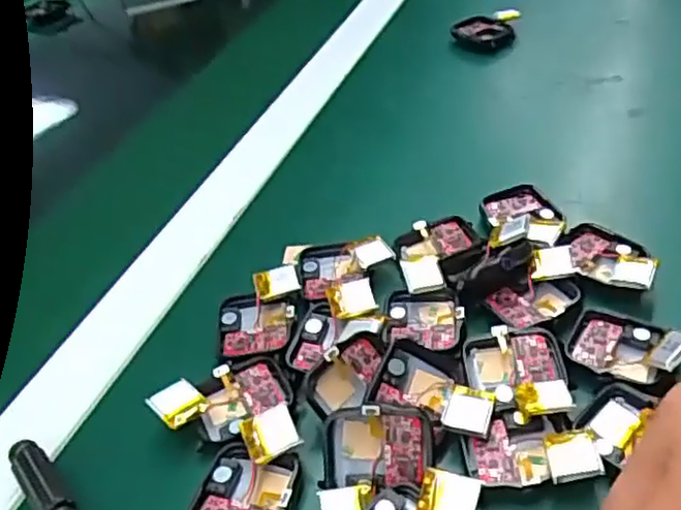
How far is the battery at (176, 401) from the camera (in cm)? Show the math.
Endpoints: (157, 418), (198, 390)
Physical span ≈ 2.1 cm
Apparent span = √((198 - 157)² + (418 - 390)²) = 50 px
Focal length ≈ 710 px
Depth = focal length × physical span / apparent span = 710 × 2.1 / 50 = 29.8 cm
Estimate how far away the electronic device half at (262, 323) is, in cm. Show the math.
Endpoints: (218, 325), (295, 325)
Physical span ≈ 3.8 cm
Apparent span = 295 - 218 = 77 px
Depth = focal length × physical span / apparent span = 710 × 3.8 / 77 = 35.0 cm
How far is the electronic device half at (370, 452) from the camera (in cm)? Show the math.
Endpoints: (323, 447), (433, 447)
Physical span ≈ 4.3 cm
Apparent span = 433 - 323 = 110 px
Depth = focal length × physical span / apparent span = 710 × 4.3 / 110 = 27.8 cm
